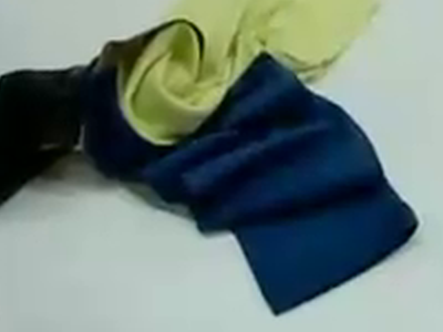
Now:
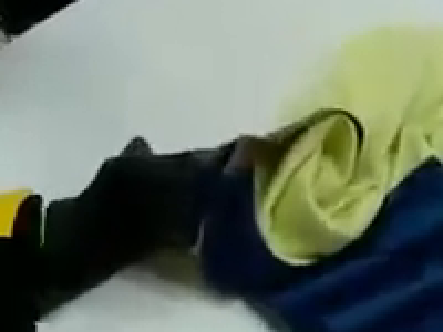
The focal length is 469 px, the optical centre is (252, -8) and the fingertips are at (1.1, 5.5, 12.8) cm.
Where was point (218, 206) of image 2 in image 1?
[93, 109]
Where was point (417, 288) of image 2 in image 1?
[260, 150]
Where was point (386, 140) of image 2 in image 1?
[225, 45]
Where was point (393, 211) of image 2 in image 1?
[235, 97]
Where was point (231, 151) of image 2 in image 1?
[98, 58]
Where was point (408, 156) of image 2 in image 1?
[245, 55]
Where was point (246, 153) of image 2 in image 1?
[110, 56]
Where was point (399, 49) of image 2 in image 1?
out of view
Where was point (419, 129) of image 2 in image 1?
[253, 35]
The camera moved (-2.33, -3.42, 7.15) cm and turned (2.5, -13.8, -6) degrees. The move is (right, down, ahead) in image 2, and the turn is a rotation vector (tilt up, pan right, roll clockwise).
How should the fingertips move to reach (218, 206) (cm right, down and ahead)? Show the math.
In image 1: (93, 109)
Lens distortion: too large to triangulate
Depth ≈ 22.6 cm
Right of the camera ≈ -1.8 cm
Down from the camera ≈ 11.2 cm
From the fingertips = (right, down, depth) - fingertips = (-1.8, 11.2, 22.6) - (1.1, 5.5, 12.8) = (-2.9, 5.7, 9.8) cm
Between the fingers? no
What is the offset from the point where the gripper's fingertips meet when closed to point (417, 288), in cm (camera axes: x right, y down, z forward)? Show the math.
In image 1: (260, 150)
Lens distortion: too large to triangulate
Depth ≈ 17.9 cm
Right of the camera ≈ 7.8 cm
Down from the camera ≈ 14.0 cm
From the fingertips = (right, down, depth) - fingertips = (7.8, 14.0, 17.9) - (1.1, 5.5, 12.8) = (6.7, 8.5, 5.1) cm
Between the fingers? no
